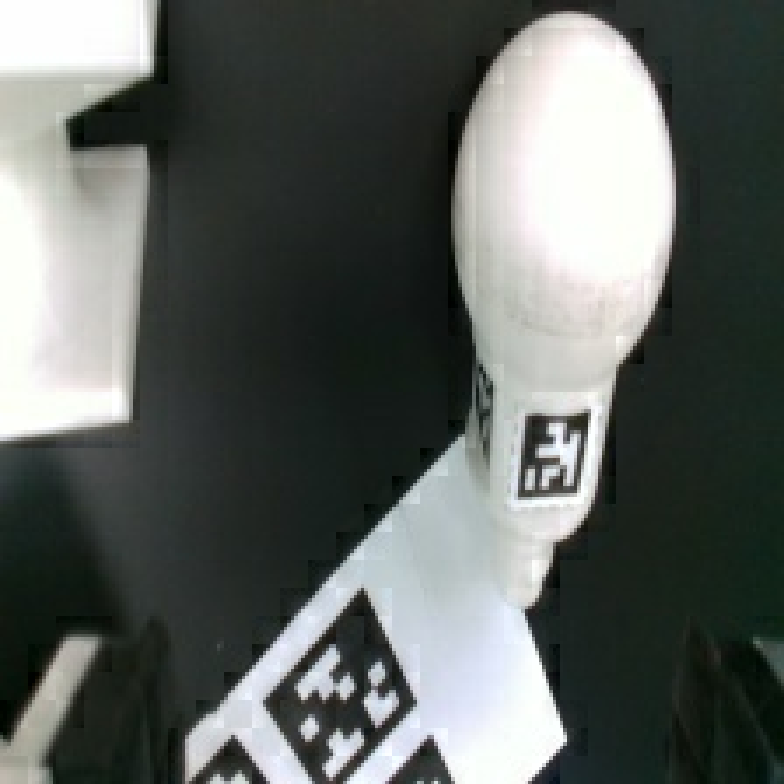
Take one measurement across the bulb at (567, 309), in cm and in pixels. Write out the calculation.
Physical size ≈ 4.5 cm
Endpoints: (470, 309), (649, 309)
Size in the image = 649 - 470 = 179 px
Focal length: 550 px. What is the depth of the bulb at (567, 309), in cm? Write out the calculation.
Distance from the camera = focal length · physical size / size in the image = 550 · 4.5 / 179 = 13.8 cm
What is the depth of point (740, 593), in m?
0.293
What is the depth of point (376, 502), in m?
0.210
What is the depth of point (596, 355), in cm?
14.4
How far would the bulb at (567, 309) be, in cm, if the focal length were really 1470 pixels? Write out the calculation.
Distance from the camera = focal length · physical size / size in the image = 1470 · 4.5 / 179 = 37.0 cm
